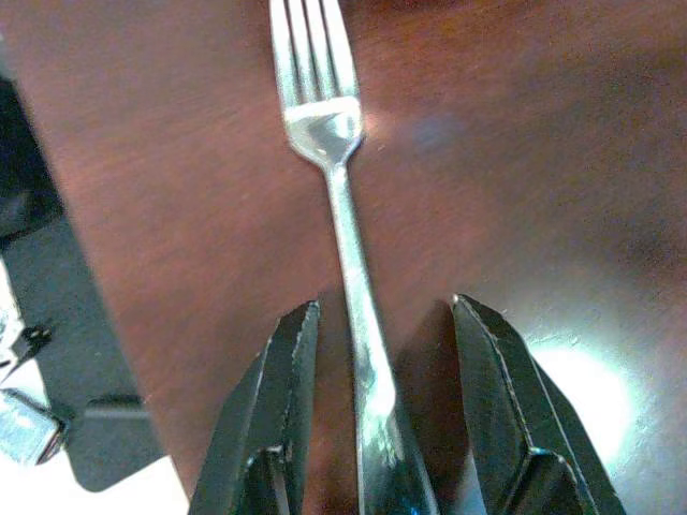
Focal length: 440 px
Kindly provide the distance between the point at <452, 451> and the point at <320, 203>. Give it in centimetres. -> 7.0 cm
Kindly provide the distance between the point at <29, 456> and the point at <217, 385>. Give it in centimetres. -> 74.6 cm
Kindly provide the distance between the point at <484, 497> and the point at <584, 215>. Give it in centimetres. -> 7.7 cm
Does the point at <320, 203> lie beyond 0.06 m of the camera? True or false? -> true
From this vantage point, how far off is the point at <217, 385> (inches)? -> 4.4 in
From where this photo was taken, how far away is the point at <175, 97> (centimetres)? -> 13.2 cm
